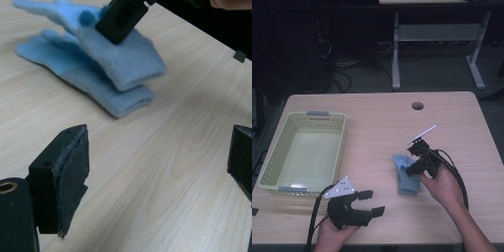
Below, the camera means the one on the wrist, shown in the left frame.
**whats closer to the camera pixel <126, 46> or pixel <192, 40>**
pixel <126, 46>

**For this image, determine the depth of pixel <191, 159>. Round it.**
20 centimeters

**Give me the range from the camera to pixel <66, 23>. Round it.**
18 centimeters

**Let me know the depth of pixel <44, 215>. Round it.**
7 centimeters

